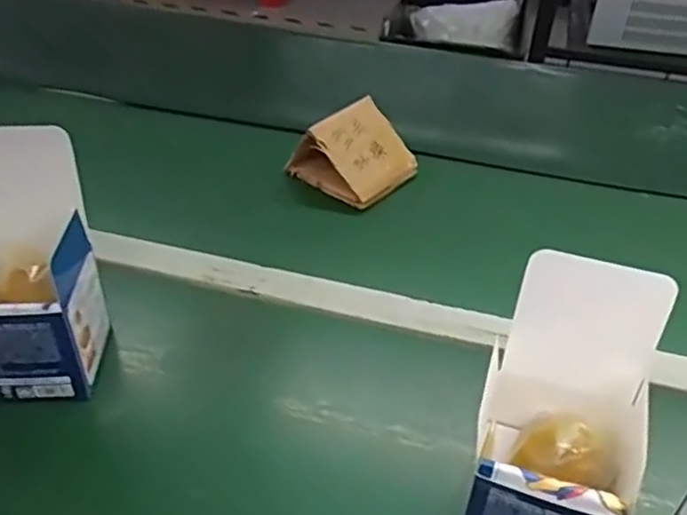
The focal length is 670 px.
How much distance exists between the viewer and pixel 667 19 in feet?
6.580

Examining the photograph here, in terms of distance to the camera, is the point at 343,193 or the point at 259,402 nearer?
the point at 343,193

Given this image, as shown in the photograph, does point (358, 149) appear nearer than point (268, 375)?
Yes

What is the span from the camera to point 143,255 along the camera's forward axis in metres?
0.622

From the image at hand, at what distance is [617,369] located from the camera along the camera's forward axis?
402mm

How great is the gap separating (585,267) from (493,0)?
101.74 inches

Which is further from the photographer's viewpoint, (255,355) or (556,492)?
(255,355)

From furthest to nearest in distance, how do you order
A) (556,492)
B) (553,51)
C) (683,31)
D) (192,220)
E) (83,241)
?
(553,51), (683,31), (192,220), (83,241), (556,492)

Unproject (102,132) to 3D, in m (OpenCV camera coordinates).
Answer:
(-0.262, -0.136, 0.732)

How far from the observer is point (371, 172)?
73.9 centimetres

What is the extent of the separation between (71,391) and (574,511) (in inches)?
14.29

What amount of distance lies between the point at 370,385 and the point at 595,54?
5.287ft

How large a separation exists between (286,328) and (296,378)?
9.4 centimetres

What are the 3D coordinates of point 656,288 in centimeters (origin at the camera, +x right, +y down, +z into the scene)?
(17.2, 1.7, 36.9)

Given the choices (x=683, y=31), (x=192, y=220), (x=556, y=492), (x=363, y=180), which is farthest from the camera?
(x=683, y=31)

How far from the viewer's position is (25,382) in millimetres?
498

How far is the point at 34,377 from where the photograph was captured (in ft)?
1.625

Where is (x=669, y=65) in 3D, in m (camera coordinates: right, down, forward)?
(1.000, -0.590, 2.066)

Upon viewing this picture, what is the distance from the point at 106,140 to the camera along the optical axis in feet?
2.455

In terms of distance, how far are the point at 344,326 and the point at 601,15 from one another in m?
1.588

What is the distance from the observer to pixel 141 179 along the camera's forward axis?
83.6 cm

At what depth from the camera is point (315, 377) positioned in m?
1.001

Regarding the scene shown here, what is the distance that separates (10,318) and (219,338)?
0.503 metres
